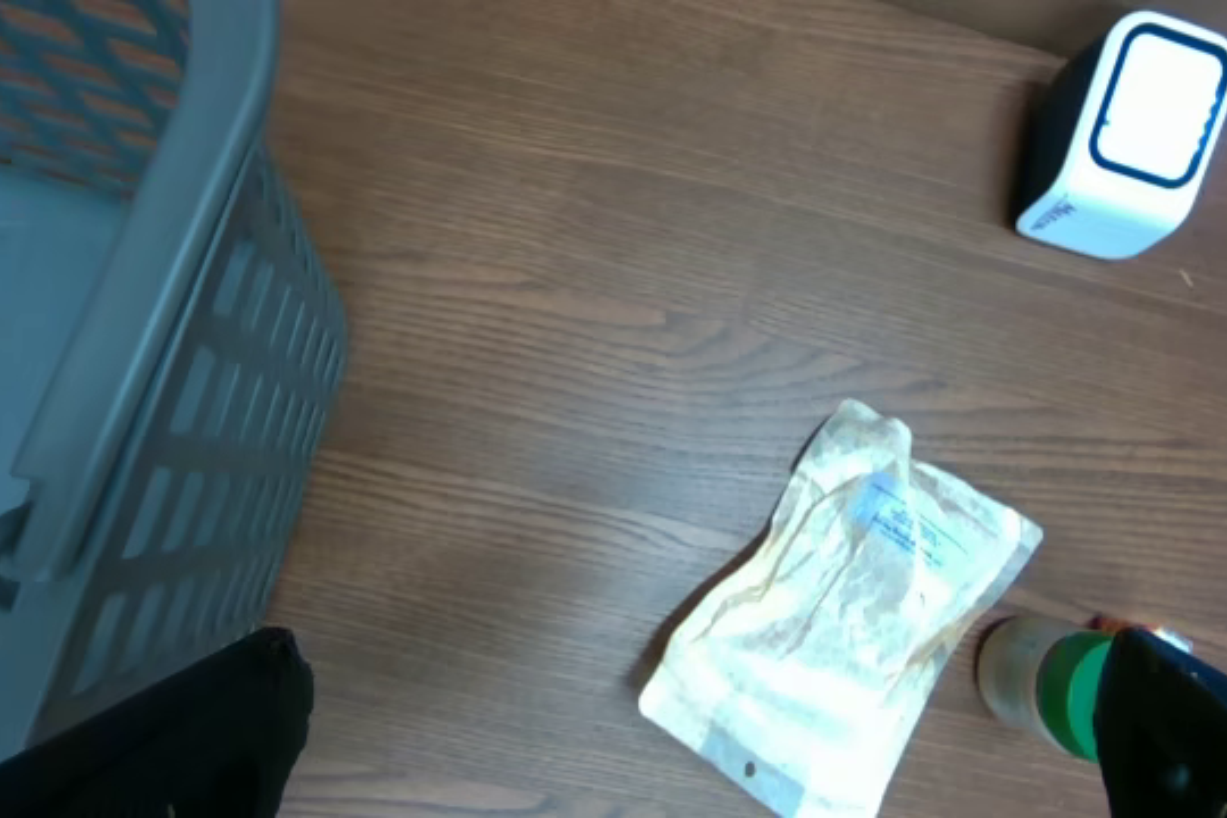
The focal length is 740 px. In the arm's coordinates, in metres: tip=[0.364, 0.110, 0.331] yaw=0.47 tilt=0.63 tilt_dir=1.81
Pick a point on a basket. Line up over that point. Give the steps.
Basket: pixel (98, 341)
Where the gripper would land: (568, 560)
Offset right in the picture ≈ -0.109 m
Offset up in the picture ≈ 0.057 m
Picture right, in the arm's axes = (cos(yaw), sin(yaw)) = (cos(0.47), sin(0.47)) = (0.892, 0.453)
Picture up, in the arm's axes = (-sin(yaw), cos(yaw)) = (-0.453, 0.892)
Move = offset right × picture right + offset up × picture up = -0.109 × (0.892, 0.453) + 0.057 × (-0.453, 0.892) = (-0.123, 0.001) m
New position = tip + move = (0.364, 0.110) + (-0.123, 0.001) = (0.241, 0.111) m
Distance to move = √((-0.123)² + 0.001²) = 0.123 m
Lined up to begin with (within 0.02 m)? 0.123 ≥ 0.02, so no
